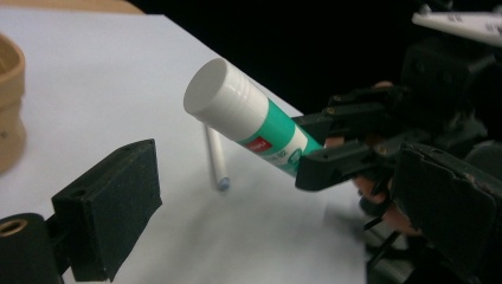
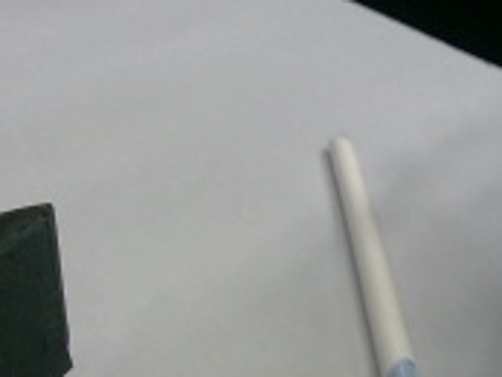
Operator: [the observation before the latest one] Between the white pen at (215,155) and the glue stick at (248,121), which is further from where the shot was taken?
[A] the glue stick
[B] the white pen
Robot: B
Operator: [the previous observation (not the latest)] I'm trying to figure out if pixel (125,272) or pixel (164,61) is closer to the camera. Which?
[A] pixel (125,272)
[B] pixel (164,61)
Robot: A
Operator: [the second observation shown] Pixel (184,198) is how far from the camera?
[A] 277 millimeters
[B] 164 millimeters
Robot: A
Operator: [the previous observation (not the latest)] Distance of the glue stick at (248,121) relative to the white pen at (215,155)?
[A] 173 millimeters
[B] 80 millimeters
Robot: A
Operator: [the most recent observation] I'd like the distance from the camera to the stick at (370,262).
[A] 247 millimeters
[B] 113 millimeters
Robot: A
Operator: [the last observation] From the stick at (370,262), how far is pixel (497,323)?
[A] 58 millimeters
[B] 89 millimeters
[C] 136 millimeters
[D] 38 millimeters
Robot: A
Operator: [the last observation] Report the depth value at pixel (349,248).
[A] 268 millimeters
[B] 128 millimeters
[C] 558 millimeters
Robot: A
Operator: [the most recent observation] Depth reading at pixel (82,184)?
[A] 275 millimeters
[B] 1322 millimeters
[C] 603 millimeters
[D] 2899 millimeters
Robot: A
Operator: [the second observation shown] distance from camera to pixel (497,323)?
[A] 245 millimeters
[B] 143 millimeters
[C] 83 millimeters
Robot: A
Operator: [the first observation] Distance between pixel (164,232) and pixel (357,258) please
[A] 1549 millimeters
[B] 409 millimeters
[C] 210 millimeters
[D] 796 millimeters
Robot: C
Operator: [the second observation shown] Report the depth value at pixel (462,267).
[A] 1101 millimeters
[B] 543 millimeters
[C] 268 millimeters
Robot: C
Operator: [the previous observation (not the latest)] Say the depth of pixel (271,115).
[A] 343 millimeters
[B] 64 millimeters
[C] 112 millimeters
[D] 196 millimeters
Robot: C
